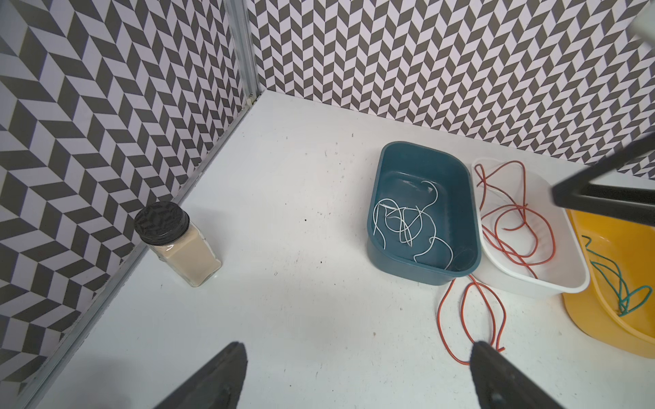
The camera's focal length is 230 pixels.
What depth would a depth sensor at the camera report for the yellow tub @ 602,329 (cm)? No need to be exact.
Depth: 33 centimetres.
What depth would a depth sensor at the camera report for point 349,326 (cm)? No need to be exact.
Depth: 31 centimetres.
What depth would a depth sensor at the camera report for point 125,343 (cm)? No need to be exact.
Depth: 26 centimetres.
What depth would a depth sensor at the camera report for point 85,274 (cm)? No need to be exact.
Depth: 31 centimetres.
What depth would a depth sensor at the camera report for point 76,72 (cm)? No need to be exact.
Depth: 27 centimetres.
